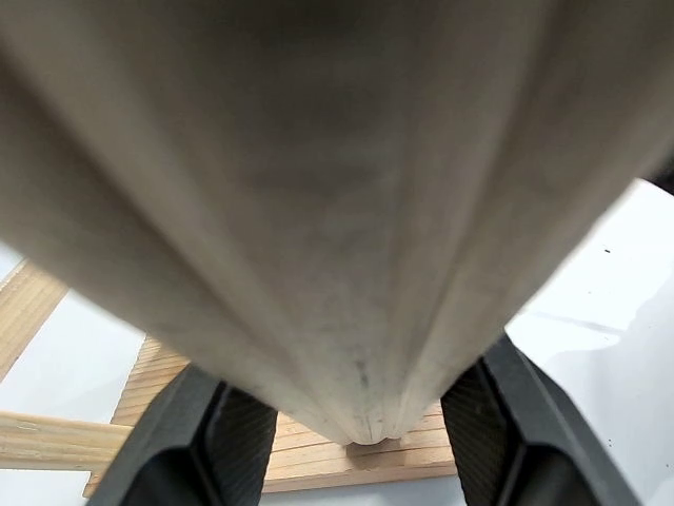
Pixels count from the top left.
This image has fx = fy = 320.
the surface at (611, 284) camera distance (cm) = 21.1
straight-line distance the surface at (24, 319) to the surface at (304, 295) (cm) = 39.2
deeper object, the surface at (304, 295) vs the surface at (612, 396) = surface at (612, 396)
estimated depth of the surface at (647, 239) (cm) = 22.5
the surface at (24, 319)-the surface at (635, 432) closer to camera = surface at (635, 432)
the surface at (63, 387) camera range (cm) = 24.4
real distance the surface at (635, 432) to the surface at (612, 396) (cm) = 1.9
